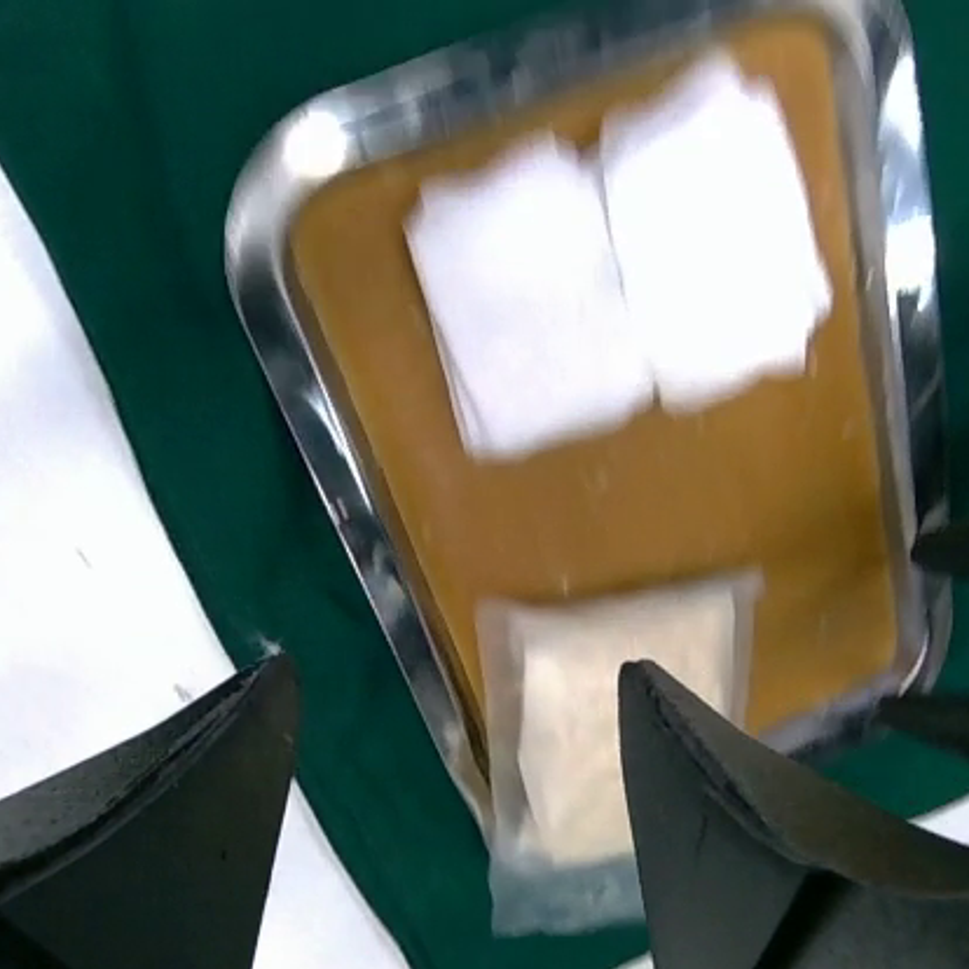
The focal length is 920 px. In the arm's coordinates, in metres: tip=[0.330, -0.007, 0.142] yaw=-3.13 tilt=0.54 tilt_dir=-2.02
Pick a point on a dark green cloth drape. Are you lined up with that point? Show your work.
Dark green cloth drape: at (125, 111)
Spot straight below the gripper: (369, 475)
Error right in the picture ~ -0.052 m
Error up in the picture ~ 0.089 m
Picture right, in the arm's axes = (cos(yaw), sin(yaw)) = (cos(-3.13), sin(-3.13)) = (-1.000, -0.012)
Picture up, in the arm's axes = (-sin(yaw), cos(yaw)) = (0.012, -1.000)
Move = error right * picture right + error up * picture up = -0.052 * (-1.000, -0.012) + 0.089 * (0.012, -1.000) = (0.053, -0.088) m
New position = tip + move = (0.330, -0.007) + (0.053, -0.088) = (0.383, -0.095) m
Distance to move = sqrt(0.053**2 + (-0.088)**2) = 0.103 m
Lined up (within 0.02 m)? 0.103 >= 0.02, so no
